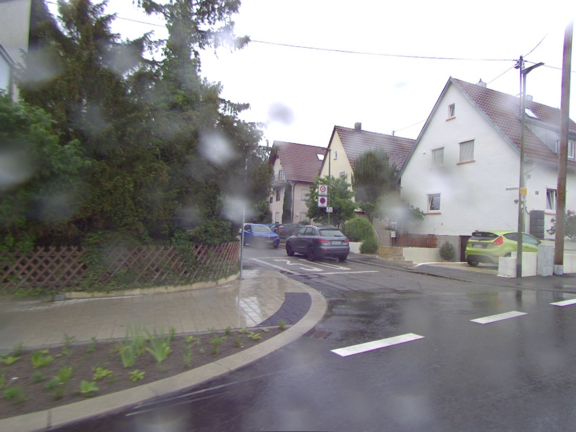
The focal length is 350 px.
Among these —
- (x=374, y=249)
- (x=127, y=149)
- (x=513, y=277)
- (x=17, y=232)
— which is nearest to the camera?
(x=17, y=232)

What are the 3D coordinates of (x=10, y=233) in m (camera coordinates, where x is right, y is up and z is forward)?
(-4.80, -0.29, 6.24)

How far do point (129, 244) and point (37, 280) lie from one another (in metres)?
1.57

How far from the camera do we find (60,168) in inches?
237

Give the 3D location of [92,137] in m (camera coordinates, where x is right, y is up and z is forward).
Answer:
(-3.55, 1.37, 6.52)

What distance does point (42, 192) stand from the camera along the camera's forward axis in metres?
5.92

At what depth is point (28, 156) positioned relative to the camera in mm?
5413

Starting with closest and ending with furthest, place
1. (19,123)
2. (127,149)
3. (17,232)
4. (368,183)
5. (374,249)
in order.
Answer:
(19,123)
(17,232)
(127,149)
(374,249)
(368,183)

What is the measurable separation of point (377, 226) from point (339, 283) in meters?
7.67

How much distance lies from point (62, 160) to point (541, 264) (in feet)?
43.0

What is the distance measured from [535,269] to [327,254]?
8.79m

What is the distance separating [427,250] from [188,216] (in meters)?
16.6

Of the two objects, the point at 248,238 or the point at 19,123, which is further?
the point at 248,238

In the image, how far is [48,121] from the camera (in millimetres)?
6154

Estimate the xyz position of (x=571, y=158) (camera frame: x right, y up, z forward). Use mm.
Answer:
(15119, 2925, 18656)

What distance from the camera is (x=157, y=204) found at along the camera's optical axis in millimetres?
7061

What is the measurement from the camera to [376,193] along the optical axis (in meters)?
23.5

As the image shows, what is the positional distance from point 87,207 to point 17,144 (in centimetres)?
151

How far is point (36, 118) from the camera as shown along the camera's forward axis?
217 inches

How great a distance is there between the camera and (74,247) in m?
6.53

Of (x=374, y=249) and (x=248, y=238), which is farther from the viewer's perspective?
(x=248, y=238)

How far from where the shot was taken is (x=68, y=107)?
6404 millimetres
